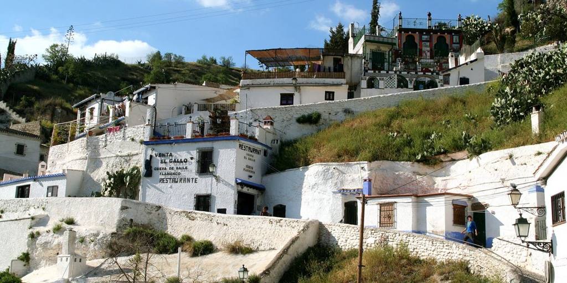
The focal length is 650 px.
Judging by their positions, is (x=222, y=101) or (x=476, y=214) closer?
(x=476, y=214)

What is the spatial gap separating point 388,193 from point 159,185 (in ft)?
40.5

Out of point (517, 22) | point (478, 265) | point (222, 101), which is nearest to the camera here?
point (478, 265)

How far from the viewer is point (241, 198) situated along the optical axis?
3372 centimetres

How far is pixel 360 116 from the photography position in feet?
124

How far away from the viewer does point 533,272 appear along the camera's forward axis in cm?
2058

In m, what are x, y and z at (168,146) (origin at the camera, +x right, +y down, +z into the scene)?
(-6.26, 0.29, 35.12)

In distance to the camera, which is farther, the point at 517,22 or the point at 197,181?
the point at 517,22

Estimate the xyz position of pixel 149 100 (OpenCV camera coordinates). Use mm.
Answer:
(-9419, -2867, 45438)

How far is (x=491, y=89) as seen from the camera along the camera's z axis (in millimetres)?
37406

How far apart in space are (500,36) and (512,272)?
39015 millimetres

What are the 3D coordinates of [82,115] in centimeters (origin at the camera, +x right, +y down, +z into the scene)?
(-1603, -206, 5153)

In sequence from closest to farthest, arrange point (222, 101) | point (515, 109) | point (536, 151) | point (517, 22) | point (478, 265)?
1. point (478, 265)
2. point (536, 151)
3. point (515, 109)
4. point (222, 101)
5. point (517, 22)

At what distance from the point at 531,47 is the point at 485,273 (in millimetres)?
36743

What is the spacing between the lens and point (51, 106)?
67.9 meters

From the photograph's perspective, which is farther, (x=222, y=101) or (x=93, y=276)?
(x=222, y=101)

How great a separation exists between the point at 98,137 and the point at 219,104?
834 cm

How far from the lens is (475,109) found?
35.0 meters

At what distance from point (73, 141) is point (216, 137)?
1319 cm

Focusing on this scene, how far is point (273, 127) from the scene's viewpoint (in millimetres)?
37625

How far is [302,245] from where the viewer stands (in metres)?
26.4

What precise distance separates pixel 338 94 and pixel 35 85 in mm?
45036

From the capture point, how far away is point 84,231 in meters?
30.7
